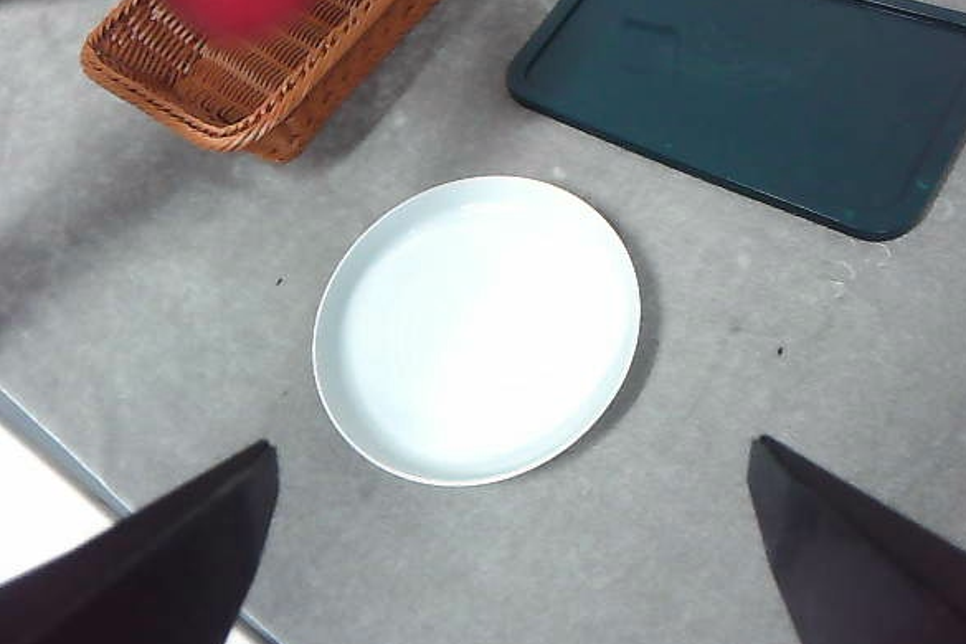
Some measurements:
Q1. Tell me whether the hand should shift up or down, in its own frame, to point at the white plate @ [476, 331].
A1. down

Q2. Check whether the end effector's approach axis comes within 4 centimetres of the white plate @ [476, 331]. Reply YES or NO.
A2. NO

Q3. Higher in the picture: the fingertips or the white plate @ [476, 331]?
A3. the white plate @ [476, 331]

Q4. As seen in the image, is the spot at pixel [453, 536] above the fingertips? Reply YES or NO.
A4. NO

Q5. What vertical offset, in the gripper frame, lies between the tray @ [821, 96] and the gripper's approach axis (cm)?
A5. up: 1.6

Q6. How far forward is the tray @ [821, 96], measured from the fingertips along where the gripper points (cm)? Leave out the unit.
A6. 34.0

